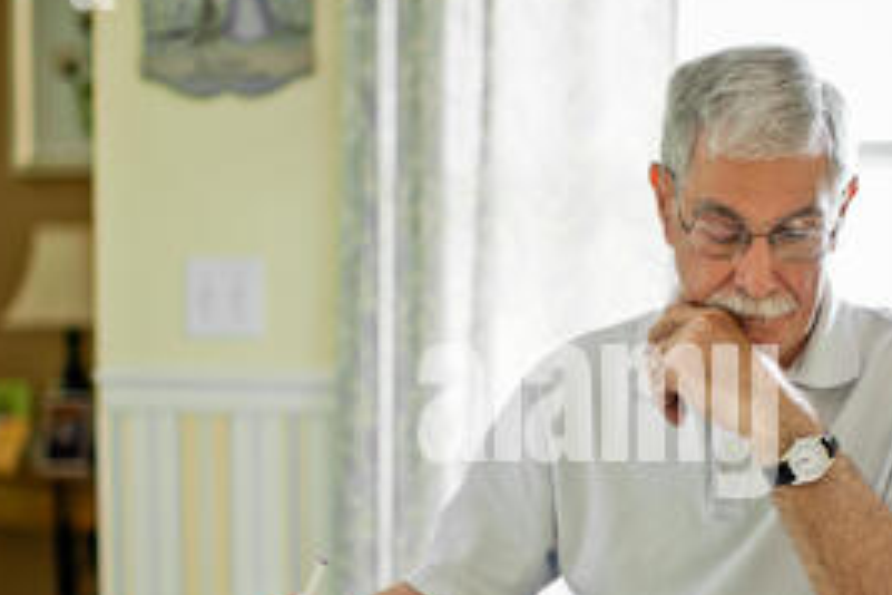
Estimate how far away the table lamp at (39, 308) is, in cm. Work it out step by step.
Edges: (66, 222), (61, 388)
Real span ≈ 37.8 cm
Apparent span = √((66 − 61)² + (388 − 222)²) = 166 px
Focal length ≈ 1460 px
Distance = focal length × real span / apparent span = 1460 × 37.8 / 166 = 332.5 cm
